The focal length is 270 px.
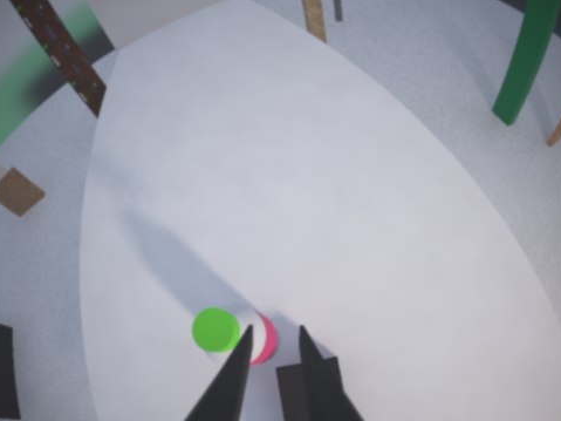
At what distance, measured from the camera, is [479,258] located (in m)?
0.238

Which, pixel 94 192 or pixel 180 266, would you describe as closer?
pixel 180 266

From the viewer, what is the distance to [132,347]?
25.8 cm

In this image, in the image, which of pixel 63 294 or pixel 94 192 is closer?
pixel 94 192

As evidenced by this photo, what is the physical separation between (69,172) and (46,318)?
3.580 ft

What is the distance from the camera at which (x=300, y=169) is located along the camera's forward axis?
0.340 metres

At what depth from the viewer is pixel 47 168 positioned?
1.747 meters

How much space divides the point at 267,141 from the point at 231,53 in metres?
0.343

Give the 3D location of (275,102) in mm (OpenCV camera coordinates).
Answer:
(-7, -178, 420)

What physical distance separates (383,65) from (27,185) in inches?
103.90

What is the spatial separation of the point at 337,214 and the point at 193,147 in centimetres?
25.0

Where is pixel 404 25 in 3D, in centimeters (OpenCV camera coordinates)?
(106.0, -158.8, 176.0)

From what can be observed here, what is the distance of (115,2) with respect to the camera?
2.295ft

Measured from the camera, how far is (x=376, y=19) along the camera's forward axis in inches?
73.43

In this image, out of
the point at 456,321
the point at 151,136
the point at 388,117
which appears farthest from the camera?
the point at 151,136

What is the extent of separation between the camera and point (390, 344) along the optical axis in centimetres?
21.8

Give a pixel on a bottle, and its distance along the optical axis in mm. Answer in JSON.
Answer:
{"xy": [227, 332], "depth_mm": 154}

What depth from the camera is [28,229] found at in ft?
4.617
